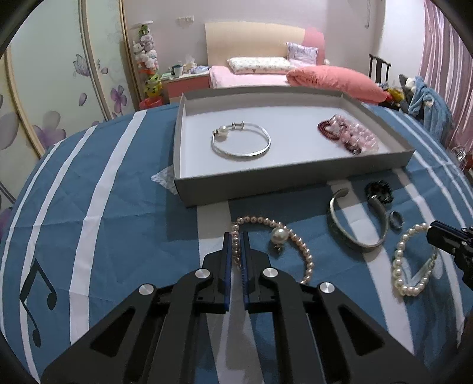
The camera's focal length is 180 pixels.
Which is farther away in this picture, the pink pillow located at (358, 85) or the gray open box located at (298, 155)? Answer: The pink pillow.
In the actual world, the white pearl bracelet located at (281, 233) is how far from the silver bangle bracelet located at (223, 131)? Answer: About 14.8 cm.
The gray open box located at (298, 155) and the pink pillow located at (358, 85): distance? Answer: About 126.1 cm.
